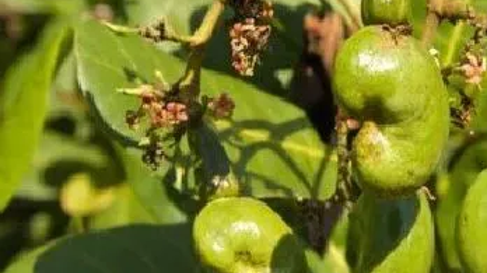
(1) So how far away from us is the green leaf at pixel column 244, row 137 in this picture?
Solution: About 56.1 centimeters from the camera.
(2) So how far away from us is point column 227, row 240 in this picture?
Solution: About 48.8 centimeters from the camera.
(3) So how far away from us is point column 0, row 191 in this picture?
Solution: About 65.5 centimeters from the camera.
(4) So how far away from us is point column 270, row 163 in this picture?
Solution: About 56.3 centimeters from the camera.
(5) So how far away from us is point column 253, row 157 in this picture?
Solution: About 55.9 centimeters from the camera.
